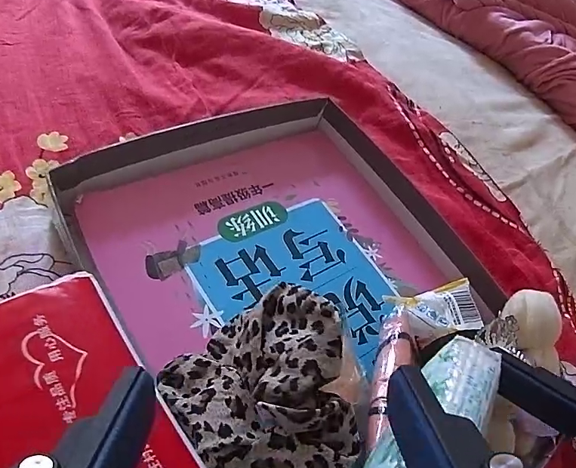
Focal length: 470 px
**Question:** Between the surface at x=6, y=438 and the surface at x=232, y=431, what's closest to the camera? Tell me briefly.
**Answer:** The nearer one is the surface at x=6, y=438.

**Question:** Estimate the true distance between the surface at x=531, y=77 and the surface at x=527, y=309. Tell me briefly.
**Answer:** I get 49.1cm.

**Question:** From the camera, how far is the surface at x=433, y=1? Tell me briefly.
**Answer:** 62.9cm.

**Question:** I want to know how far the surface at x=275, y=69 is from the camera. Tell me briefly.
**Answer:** About 40.4cm.

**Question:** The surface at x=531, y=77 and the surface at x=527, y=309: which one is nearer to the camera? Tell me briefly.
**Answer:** Looks like the surface at x=527, y=309.

